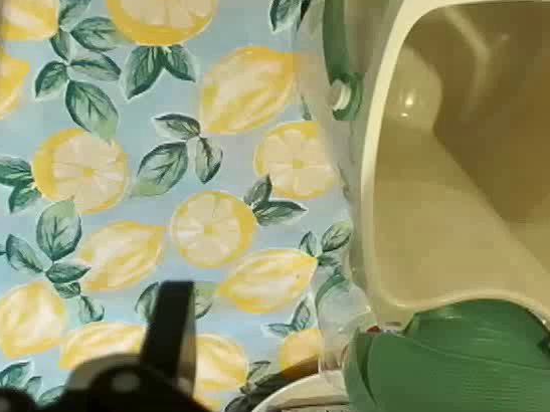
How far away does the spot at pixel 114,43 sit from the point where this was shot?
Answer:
Around 52.5 centimeters.
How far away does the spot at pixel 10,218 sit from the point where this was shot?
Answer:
Around 58.3 centimeters.
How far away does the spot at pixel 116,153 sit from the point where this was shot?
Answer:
Around 57.1 centimeters.
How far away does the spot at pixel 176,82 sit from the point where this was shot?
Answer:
Around 55.0 centimeters.
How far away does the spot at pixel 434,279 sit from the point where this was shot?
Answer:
Around 41.9 centimeters.
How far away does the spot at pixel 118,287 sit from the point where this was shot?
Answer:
Around 64.0 centimeters.
